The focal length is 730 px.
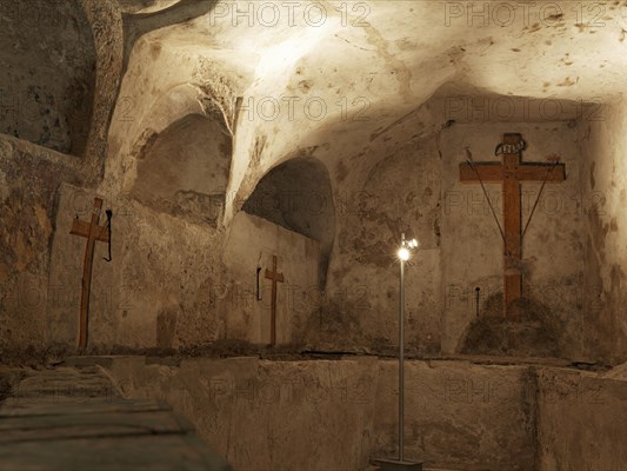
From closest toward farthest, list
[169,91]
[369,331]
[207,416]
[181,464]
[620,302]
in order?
1. [181,464]
2. [207,416]
3. [169,91]
4. [620,302]
5. [369,331]

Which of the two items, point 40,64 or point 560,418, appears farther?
point 560,418

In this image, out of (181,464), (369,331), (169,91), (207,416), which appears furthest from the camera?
(369,331)

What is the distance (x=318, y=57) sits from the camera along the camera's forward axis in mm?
5738

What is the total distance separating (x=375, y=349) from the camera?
8.24 meters

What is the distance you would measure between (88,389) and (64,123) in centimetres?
205

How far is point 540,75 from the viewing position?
689 centimetres

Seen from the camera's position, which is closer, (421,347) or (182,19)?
(182,19)

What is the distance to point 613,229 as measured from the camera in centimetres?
717

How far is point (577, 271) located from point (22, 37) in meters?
6.18

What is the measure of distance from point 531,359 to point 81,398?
623cm

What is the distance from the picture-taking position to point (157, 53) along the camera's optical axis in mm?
4688

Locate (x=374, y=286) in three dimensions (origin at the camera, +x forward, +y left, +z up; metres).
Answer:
(8.35, -0.70, -0.59)

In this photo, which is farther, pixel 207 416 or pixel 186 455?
pixel 207 416

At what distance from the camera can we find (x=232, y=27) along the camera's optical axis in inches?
186

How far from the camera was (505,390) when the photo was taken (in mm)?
6996

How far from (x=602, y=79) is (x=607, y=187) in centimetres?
116

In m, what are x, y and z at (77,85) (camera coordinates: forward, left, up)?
(4.32, 1.39, 0.88)

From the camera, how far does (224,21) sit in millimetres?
4634

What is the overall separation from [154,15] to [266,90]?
1446 mm

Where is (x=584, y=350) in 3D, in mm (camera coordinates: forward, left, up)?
(7854, -2933, -1243)

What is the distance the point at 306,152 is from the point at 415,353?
262 centimetres

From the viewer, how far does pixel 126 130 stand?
462 cm
